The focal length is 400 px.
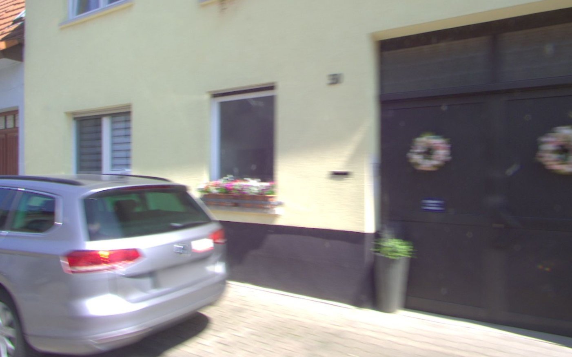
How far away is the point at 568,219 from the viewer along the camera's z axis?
144 inches

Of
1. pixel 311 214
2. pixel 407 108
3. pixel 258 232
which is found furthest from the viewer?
pixel 258 232

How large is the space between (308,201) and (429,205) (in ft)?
4.58

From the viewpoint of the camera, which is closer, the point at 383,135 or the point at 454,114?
the point at 454,114

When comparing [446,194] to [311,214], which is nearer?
[446,194]

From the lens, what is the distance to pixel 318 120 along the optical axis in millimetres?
4797

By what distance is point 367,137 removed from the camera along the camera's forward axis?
445 cm

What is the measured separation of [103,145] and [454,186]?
6.08 meters

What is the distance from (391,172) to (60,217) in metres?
3.28

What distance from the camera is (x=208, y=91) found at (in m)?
5.77

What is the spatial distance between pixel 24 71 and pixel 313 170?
7.23 metres

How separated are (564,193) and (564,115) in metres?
0.70

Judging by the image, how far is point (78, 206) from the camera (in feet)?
9.87

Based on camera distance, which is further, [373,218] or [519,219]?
[373,218]

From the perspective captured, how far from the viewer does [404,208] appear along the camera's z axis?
4518 mm

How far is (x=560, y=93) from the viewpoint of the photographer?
3674 millimetres

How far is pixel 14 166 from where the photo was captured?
9.44 meters

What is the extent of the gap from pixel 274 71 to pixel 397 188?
6.90 ft

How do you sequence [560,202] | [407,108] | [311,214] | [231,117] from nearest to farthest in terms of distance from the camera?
[560,202] < [407,108] < [311,214] < [231,117]

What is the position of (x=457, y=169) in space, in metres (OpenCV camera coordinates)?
(1.81, -0.10, 4.18)

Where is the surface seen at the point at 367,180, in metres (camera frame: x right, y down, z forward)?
(0.91, 0.02, 4.45)

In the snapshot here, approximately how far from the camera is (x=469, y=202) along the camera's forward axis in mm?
4136

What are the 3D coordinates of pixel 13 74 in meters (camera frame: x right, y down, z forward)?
(-5.94, -2.19, 8.82)
